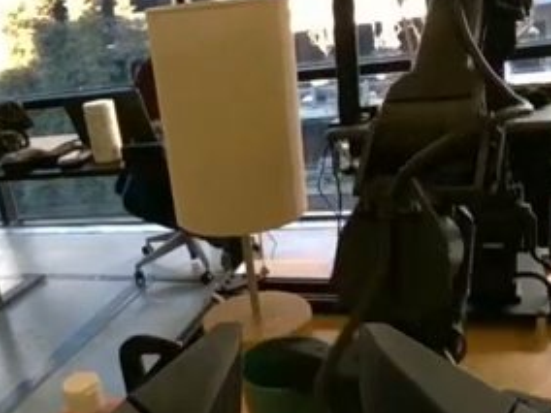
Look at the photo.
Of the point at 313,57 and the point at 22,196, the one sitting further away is the point at 22,196.
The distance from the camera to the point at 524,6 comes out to 0.59m.
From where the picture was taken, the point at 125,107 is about 2.40m away.
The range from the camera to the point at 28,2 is 3.74m.
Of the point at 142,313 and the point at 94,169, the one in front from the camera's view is the point at 94,169.
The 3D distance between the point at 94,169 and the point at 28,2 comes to 2.04m.
